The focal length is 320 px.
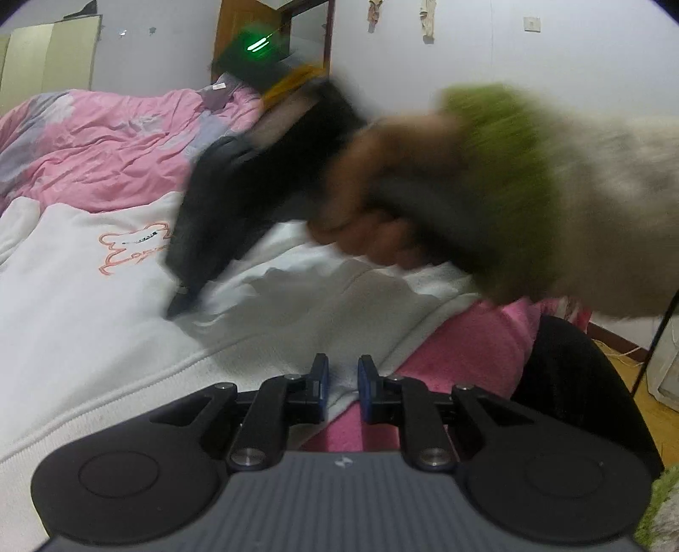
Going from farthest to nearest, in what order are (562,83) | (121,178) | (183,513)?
(562,83) → (121,178) → (183,513)

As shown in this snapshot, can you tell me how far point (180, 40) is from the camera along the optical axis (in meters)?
1.688

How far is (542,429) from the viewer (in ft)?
0.199

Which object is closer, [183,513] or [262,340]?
[183,513]

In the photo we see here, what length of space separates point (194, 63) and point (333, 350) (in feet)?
9.194

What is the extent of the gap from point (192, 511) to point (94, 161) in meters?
0.823

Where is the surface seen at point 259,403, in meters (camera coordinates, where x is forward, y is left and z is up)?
(0.084, 0.024, -0.033)

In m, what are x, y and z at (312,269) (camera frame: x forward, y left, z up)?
(0.232, 0.022, 0.015)

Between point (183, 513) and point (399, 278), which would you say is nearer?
point (183, 513)

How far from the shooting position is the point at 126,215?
376 millimetres

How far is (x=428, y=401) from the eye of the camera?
0.088 metres

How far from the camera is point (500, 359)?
196 mm

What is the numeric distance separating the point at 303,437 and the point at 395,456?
2.65 inches

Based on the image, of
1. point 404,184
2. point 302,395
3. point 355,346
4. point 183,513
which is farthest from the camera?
point 355,346

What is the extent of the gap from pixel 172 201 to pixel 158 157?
221mm

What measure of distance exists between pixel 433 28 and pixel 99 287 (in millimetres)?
1894

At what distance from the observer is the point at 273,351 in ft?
0.517

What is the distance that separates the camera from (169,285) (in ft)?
0.717

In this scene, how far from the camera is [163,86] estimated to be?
5.924 ft

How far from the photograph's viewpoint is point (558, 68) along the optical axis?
34.91 inches

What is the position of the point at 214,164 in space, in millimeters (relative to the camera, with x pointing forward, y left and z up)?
(124, 57, 55)

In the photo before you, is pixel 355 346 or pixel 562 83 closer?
pixel 355 346

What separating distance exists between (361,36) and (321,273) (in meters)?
2.130
